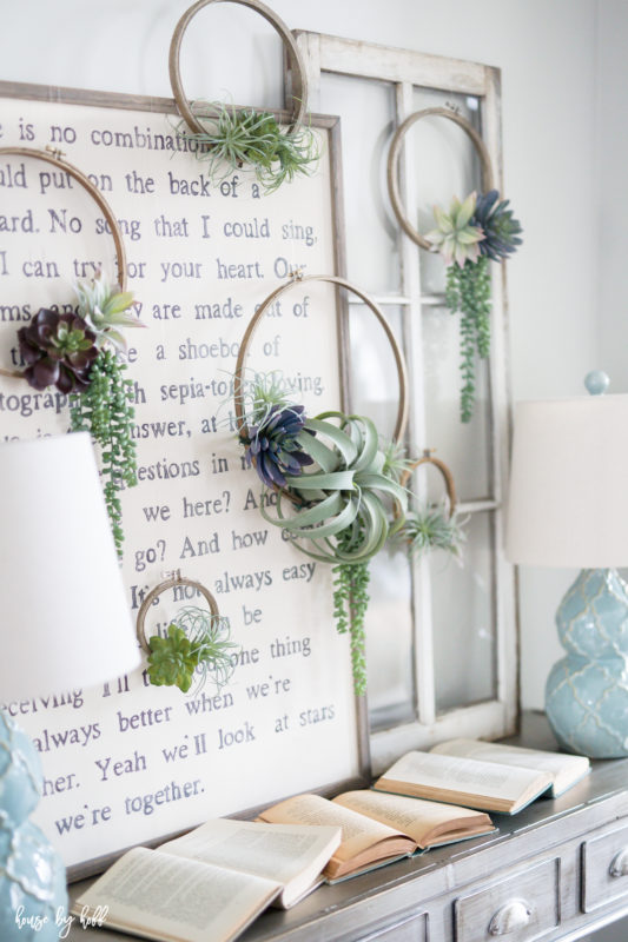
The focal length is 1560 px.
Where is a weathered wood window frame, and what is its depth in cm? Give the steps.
Pixel: (412, 313)
Edge pixels: (407, 54), (471, 731)
Apparent span = √((471 − 407)² + (731 − 54)²) = 680 px
Physical span ≈ 92.6 cm
Depth = focal length × physical span ÷ apparent span = 1560 × 92.6 ÷ 680 = 212.4 cm
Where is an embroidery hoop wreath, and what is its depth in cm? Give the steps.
Pixel: (361, 463)
Edge pixels: (315, 276), (364, 689)
Apparent span = √((364 − 315)² + (689 − 276)²) = 416 px
Physical span ≈ 51.8 cm
Depth = focal length × physical span ÷ apparent span = 1560 × 51.8 ÷ 416 = 194.2 cm
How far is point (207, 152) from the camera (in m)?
1.844
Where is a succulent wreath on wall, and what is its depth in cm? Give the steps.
Pixel: (337, 481)
Edge pixels: (263, 304), (365, 689)
Apparent span = √((365 − 263)² + (689 − 304)²) = 398 px
Physical span ≈ 49.1 cm
Depth = focal length × physical span ÷ apparent span = 1560 × 49.1 ÷ 398 = 192.5 cm
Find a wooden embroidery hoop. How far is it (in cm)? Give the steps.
Pixel: (264, 309)
Edge pixels: (243, 337), (403, 363)
Apparent span = √((403 − 243)² + (363 − 337)²) = 162 px
Physical span ≈ 19.7 cm
Depth = focal length × physical span ÷ apparent span = 1560 × 19.7 ÷ 162 = 189.7 cm
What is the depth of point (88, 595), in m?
1.528
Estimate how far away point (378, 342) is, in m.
2.054
